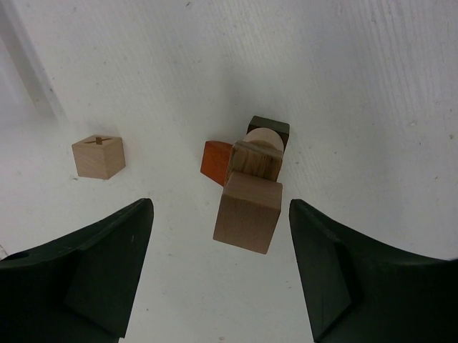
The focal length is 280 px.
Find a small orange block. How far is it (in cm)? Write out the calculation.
Location: (217, 151)
Endpoints: (211, 178), (219, 141)
Span in the image = sqrt((219 - 211)^2 + (178 - 141)^2) = 38 px
Real span ≈ 3.2 cm
Depth = focal length * real span / span in the image = 280 * 3.2 / 38 = 23.6 cm
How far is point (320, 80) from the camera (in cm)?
20.8
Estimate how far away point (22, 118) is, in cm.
26.7
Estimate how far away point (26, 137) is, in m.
0.28
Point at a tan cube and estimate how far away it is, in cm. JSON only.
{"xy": [99, 153], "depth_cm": 23.3}
